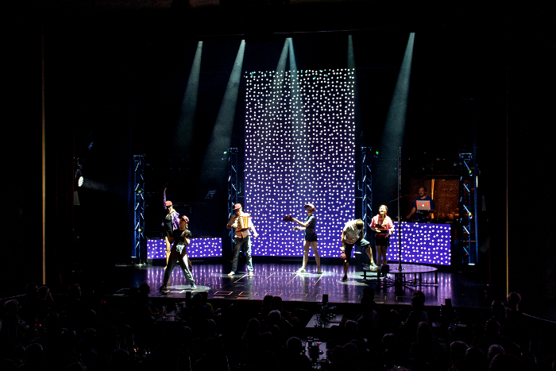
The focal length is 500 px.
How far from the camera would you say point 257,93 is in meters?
15.0

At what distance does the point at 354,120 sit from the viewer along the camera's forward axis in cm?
1514

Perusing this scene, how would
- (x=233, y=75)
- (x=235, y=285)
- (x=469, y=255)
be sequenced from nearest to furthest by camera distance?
(x=235, y=285) → (x=469, y=255) → (x=233, y=75)

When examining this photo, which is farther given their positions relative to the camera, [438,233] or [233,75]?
[233,75]

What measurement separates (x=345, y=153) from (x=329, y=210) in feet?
5.55

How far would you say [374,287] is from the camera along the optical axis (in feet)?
35.1

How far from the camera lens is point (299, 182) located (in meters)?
14.8

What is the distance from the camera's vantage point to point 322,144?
14664 millimetres

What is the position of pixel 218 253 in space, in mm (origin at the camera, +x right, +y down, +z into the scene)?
(-1748, 1968, 14664)

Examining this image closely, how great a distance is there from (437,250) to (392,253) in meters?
1.20

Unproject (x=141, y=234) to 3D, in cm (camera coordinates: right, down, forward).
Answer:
(-392, 142, 1446)

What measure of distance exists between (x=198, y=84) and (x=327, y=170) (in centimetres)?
531

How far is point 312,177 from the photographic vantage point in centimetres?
1472

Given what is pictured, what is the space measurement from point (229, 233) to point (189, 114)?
4.43m

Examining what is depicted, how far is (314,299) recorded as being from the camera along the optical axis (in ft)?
29.9

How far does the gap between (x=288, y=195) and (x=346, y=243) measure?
4139 mm

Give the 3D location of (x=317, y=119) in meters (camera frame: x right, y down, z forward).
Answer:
(1.15, -1.92, 14.67)

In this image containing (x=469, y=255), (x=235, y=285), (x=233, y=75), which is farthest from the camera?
(x=233, y=75)

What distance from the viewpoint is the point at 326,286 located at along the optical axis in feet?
34.9

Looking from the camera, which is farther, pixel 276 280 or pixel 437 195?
pixel 437 195

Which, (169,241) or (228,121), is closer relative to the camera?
(169,241)

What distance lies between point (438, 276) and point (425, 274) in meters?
0.34

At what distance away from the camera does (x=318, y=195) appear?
14.7m
